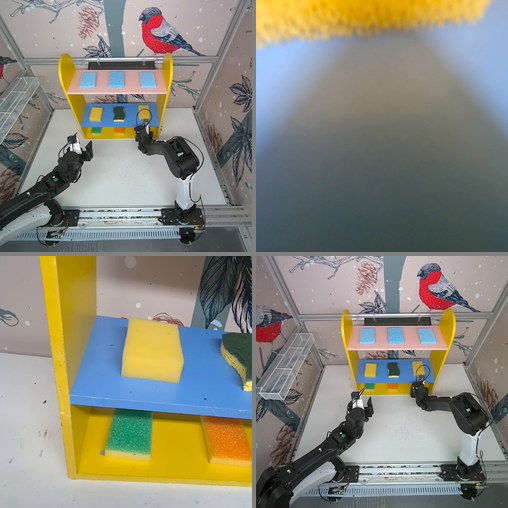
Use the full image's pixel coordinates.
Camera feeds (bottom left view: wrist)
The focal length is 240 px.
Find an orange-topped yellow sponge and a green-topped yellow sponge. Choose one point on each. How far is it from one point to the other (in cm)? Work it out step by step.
Orange-topped yellow sponge: at (228, 439), depth ≈ 39.1 cm
Green-topped yellow sponge: at (131, 437), depth ≈ 36.5 cm
Offset across the image ≈ 15.6 cm
Depth offset = 39.1 − 36.5 = 2.6 cm
Straight-line distance = √(offset across the image² + depth offset²) = √(15.6² + 2.6²) = 15.8 cm
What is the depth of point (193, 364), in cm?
32.6
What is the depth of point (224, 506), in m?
0.337
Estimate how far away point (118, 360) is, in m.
0.308
